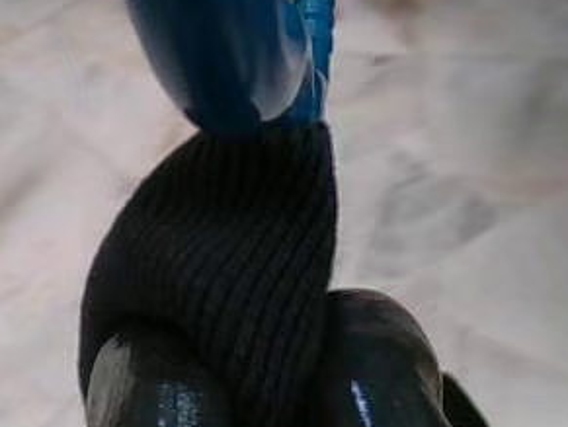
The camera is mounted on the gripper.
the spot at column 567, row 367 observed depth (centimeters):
101
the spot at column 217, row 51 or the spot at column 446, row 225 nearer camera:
spot at column 217, row 51
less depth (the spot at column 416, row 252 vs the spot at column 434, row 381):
spot at column 434, row 381
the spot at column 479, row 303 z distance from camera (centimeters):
107
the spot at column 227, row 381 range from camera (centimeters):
7
